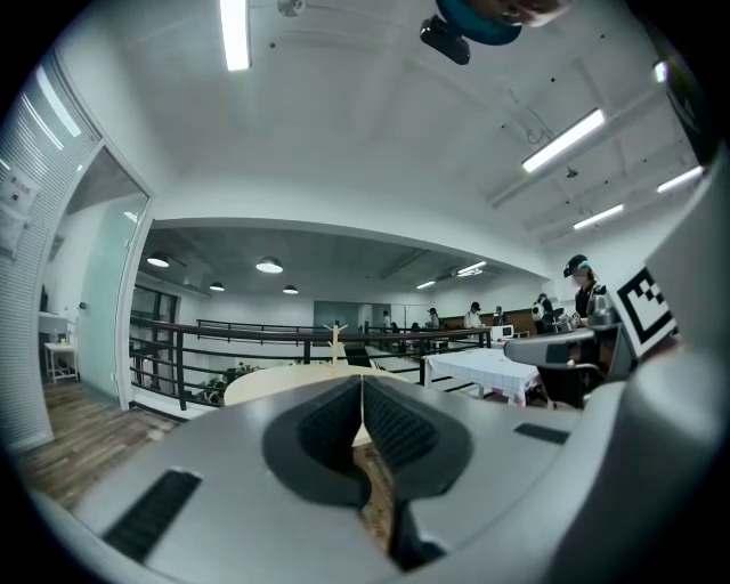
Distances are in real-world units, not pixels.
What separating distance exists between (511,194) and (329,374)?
450.9cm

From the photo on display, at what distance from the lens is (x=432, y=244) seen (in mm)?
2187

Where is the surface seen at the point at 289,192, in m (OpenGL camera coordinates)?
(-0.842, 1.134, -1.714)

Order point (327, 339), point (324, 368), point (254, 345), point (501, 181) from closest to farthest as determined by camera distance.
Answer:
point (324, 368), point (327, 339), point (501, 181), point (254, 345)

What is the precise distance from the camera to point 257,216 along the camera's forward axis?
154.9cm

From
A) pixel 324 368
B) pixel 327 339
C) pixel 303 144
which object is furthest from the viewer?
pixel 303 144

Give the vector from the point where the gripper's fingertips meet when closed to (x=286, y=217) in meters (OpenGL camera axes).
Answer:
(-0.810, 0.835, -1.531)

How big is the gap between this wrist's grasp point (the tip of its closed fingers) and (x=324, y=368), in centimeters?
126.0

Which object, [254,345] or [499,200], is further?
[254,345]

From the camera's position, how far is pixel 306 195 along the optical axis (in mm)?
1765

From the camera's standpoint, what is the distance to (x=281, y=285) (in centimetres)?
600.7

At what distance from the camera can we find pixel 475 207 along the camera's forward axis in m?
2.730

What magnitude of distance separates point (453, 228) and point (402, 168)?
1243 millimetres

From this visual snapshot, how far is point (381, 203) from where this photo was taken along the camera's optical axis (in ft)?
6.691

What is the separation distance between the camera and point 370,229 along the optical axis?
6.223 ft

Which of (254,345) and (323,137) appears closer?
(323,137)

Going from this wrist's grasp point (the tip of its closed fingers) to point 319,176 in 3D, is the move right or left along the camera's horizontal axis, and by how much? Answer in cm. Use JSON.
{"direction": "left", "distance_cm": 54.6}

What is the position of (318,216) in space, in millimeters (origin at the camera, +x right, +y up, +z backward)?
(-482, 820, -1751)

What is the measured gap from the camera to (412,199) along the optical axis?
2.233 m

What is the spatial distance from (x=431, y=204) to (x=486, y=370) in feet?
7.570

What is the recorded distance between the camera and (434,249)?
230.8 centimetres

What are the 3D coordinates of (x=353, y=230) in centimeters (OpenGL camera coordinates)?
(-11.6, 69.5, -190.6)

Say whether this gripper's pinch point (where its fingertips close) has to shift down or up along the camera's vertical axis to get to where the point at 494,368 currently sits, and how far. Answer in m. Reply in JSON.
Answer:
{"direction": "down", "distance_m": 0.488}

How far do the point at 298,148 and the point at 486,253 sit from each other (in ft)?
10.828

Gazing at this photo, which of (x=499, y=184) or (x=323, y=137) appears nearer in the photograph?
(x=323, y=137)

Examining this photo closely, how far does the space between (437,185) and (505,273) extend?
16.537ft

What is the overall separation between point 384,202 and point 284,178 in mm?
1277
